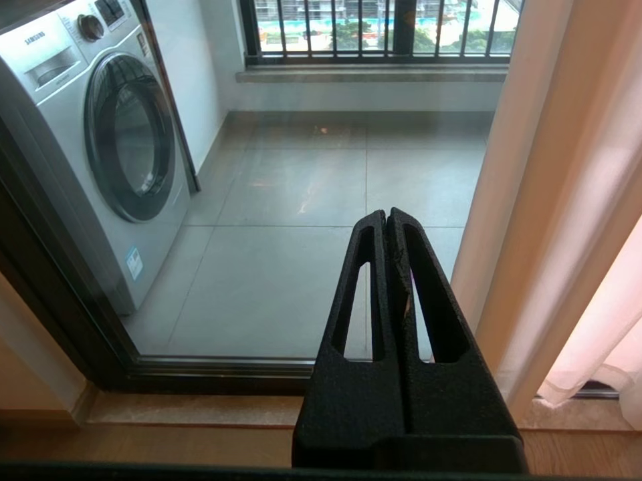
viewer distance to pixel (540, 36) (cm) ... 33
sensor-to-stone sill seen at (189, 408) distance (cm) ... 111
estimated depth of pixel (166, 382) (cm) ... 113
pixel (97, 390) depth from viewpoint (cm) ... 116
